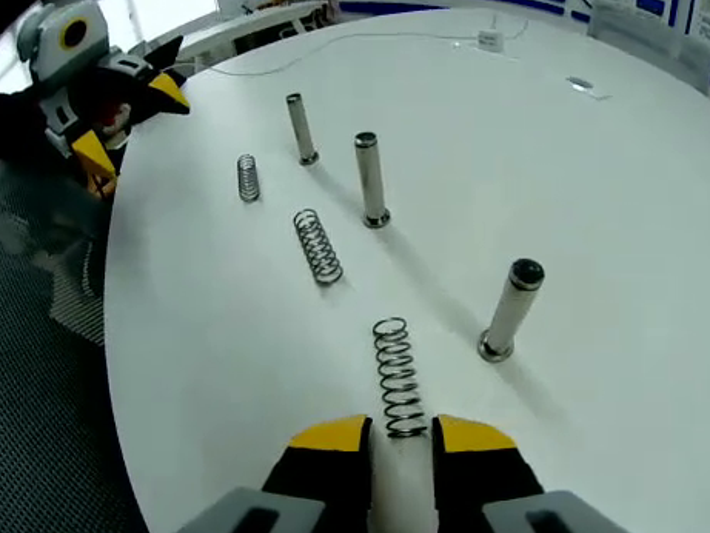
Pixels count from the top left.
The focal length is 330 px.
Say the depth of the spring at pixel (399, 362). No need to be exact. Approx. 6 inches
Pixel (462, 147) and pixel (439, 39): which is further from the camera? Pixel (439, 39)
When you look at this photo, can you tell me which of the two, pixel (667, 393) or pixel (482, 110), is positioned farther away from the camera that took it? Pixel (482, 110)
distance pixel (274, 153) and the spring at pixel (399, 362)
No need to be exact. Approx. 9 inches
